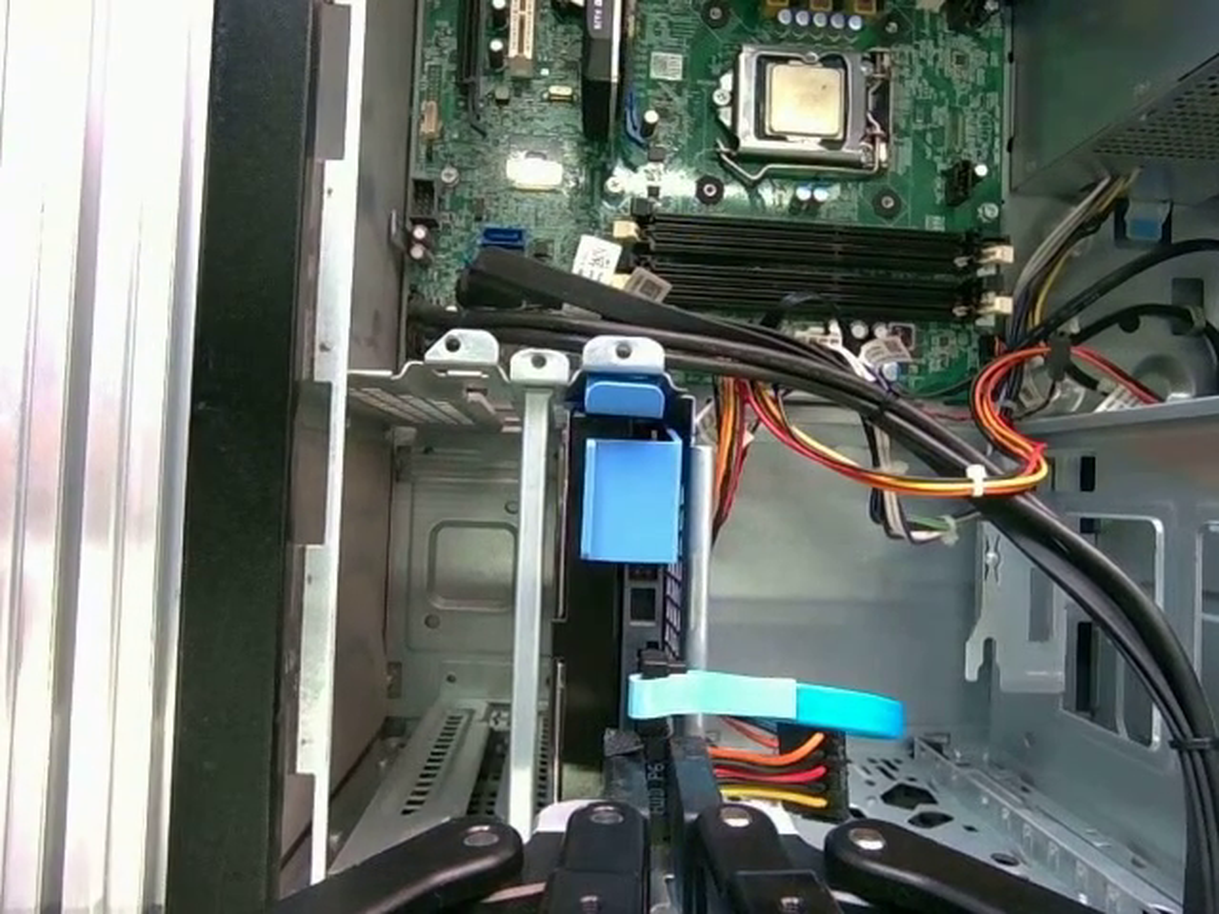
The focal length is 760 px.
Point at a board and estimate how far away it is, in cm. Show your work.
Position in the image: (945, 90)
Edge pixels: (414, 151), (1000, 151)
Size in pixels = 1000 − 414 = 586 px
Physical size ≈ 24.5 cm
Distance = focal length × physical size / size in pixels = 760 × 24.5 / 586 = 31.8 cm
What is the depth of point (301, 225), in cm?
14.2
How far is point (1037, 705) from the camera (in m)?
0.284
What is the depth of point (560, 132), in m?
0.305
